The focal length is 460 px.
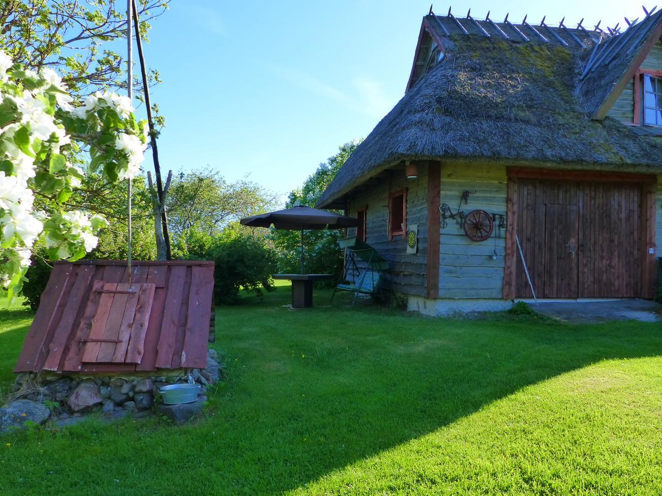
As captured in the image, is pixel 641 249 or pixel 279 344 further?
pixel 641 249

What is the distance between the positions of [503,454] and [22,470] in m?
2.76

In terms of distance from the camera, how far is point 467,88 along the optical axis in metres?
8.23

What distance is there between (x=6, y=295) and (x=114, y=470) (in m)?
1.15

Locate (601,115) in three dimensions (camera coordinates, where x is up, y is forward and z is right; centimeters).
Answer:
(237, 816, 483)

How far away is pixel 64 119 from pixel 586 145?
25.1ft

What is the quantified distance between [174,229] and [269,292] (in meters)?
17.3

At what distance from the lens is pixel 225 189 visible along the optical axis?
102 ft

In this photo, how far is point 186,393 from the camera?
11.1ft

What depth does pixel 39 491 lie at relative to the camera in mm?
2426

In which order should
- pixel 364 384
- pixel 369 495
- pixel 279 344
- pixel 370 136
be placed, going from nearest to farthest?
pixel 369 495 < pixel 364 384 < pixel 279 344 < pixel 370 136

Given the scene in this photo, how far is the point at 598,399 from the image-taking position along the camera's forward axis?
3402 mm

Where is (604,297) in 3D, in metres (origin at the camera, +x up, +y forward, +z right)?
(-0.89, 8.11, 4.86)

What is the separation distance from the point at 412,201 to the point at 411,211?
0.19 m

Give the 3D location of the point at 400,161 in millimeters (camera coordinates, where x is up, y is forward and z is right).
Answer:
(1393, 7328, 1119)

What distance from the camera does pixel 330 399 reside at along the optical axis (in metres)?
3.62

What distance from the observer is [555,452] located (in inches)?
103

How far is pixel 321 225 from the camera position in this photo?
35.0ft

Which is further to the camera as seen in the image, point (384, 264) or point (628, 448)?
point (384, 264)

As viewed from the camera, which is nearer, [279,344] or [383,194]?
[279,344]

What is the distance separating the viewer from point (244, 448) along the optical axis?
283 centimetres

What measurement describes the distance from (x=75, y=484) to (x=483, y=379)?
3.10 metres

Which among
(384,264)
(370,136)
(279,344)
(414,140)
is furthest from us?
(370,136)
